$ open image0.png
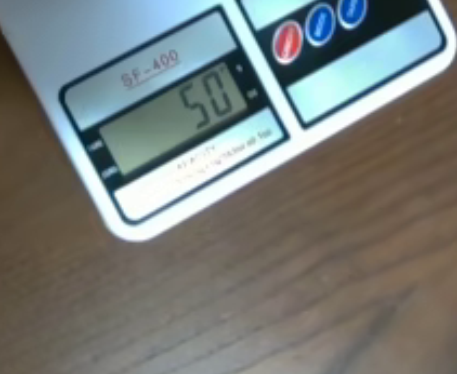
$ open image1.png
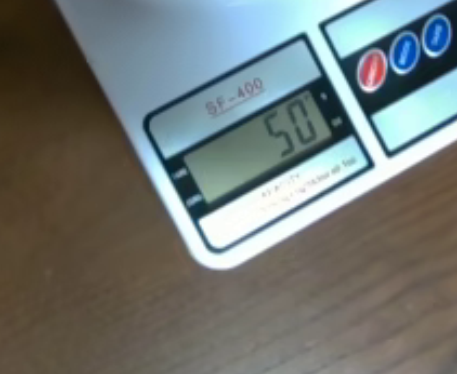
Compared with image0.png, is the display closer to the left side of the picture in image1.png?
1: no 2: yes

1

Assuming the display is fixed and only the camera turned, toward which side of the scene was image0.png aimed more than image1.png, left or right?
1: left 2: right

2

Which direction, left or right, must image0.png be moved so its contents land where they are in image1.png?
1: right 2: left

1

